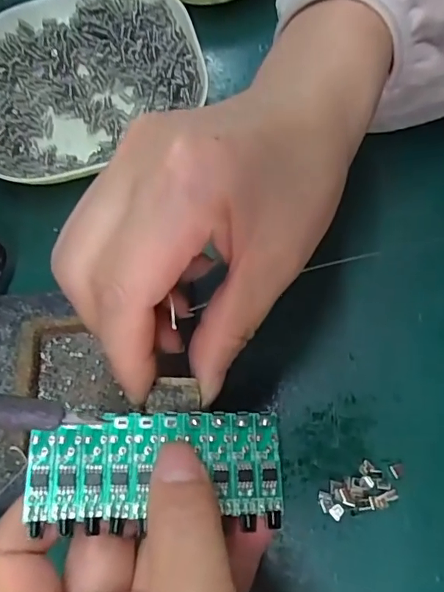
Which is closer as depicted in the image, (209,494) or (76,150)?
(209,494)

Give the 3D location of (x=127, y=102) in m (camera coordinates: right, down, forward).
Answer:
(-0.057, -0.116, 0.294)

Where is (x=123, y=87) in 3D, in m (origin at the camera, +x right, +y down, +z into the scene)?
(-0.061, -0.128, 0.300)

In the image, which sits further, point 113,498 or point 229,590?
point 113,498

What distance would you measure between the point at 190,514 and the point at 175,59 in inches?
10.07

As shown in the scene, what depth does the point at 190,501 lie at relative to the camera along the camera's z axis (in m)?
0.133

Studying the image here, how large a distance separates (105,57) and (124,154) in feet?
0.635

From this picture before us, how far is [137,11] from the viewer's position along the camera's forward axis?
311 millimetres

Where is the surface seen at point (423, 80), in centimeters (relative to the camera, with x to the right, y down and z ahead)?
(9.0, -9.6, 22.1)

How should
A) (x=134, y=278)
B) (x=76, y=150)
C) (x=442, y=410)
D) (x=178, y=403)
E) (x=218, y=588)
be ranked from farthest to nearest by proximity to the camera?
(x=76, y=150) → (x=442, y=410) → (x=178, y=403) → (x=134, y=278) → (x=218, y=588)

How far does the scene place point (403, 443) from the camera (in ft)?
0.674

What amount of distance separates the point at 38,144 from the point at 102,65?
0.066m

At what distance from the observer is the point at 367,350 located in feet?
0.742

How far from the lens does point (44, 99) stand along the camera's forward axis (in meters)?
0.298

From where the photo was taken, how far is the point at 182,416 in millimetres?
161

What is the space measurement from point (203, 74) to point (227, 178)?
165mm

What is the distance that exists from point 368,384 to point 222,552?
11.9cm

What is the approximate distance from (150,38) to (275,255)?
0.210 metres

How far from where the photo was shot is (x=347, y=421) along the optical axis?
213mm

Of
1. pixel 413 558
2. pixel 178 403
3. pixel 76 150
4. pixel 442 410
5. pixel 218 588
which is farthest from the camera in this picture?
pixel 76 150

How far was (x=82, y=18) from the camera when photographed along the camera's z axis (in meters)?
0.313

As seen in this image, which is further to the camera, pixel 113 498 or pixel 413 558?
pixel 413 558

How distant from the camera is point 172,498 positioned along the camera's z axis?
0.441 feet
